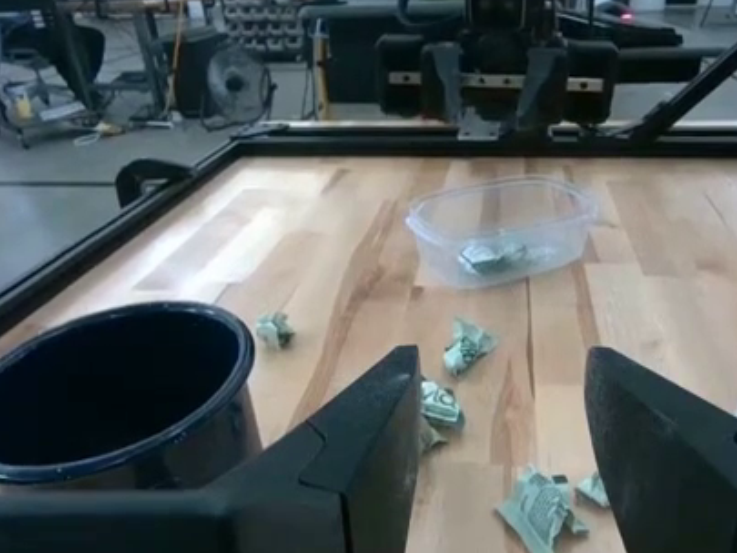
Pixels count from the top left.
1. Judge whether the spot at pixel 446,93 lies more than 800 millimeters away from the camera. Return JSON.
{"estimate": false}
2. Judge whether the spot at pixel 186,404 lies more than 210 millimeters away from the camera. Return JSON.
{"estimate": true}
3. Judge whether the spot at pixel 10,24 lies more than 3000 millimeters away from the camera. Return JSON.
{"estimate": true}
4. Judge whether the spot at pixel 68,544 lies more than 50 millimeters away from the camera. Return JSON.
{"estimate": false}
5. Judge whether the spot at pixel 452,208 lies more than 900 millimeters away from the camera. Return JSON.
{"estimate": false}
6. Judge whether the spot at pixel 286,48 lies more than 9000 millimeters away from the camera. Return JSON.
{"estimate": false}
